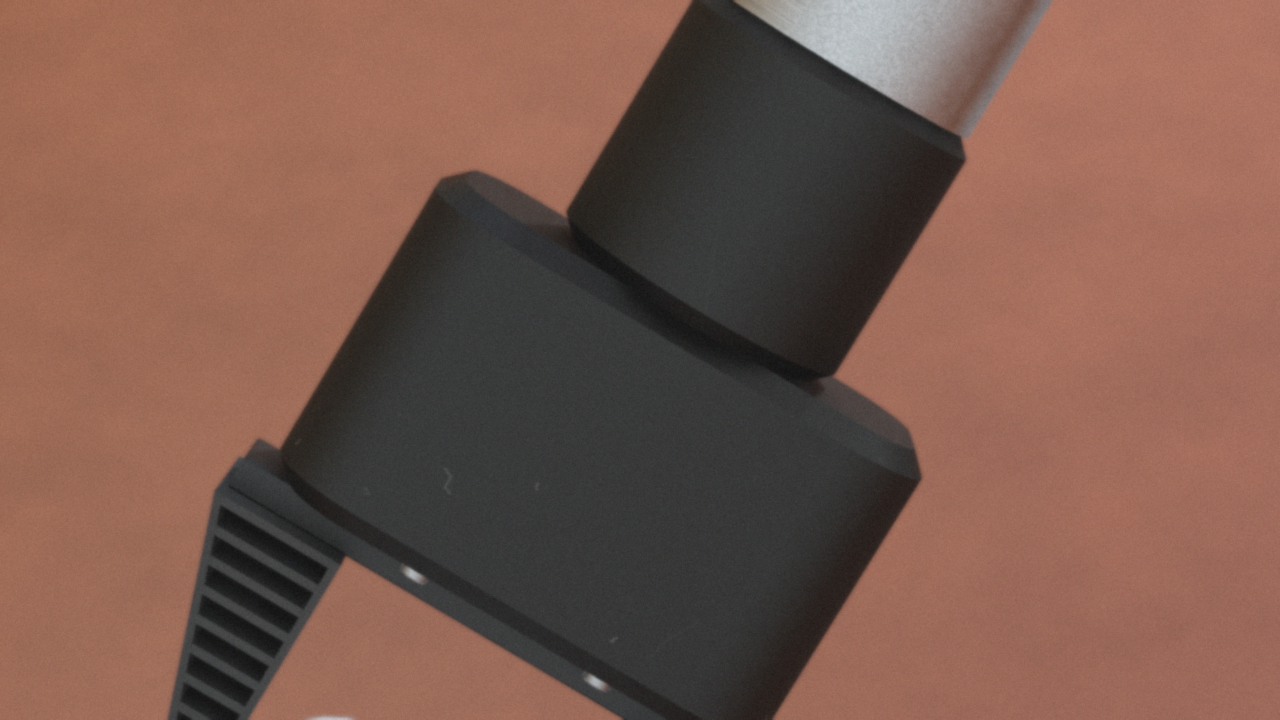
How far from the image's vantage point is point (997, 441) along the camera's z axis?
1.16m

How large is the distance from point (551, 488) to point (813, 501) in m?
0.04

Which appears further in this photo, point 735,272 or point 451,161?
point 451,161

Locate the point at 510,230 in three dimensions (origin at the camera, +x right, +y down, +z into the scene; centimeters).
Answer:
(-2.0, -2.0, 59.3)

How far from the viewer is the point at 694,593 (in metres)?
0.60

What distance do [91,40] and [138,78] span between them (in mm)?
31

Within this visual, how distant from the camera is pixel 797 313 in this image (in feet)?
1.95

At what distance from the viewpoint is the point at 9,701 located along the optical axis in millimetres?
1078

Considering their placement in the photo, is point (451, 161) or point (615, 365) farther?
point (451, 161)

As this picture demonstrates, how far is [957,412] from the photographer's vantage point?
1.17 metres

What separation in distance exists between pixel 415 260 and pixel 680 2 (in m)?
0.76

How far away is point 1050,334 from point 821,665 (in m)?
0.17

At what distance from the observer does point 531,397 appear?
0.59 m

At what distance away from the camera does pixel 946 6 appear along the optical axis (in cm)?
58.5

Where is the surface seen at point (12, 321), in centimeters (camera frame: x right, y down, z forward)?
(-20.1, -1.2, 121.4)

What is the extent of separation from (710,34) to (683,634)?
0.311 ft

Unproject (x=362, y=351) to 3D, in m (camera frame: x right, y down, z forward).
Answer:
(-0.044, -0.001, 0.599)

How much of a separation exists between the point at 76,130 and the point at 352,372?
2.345ft

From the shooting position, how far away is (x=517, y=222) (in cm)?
59.4

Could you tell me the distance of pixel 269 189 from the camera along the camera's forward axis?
126.5 cm
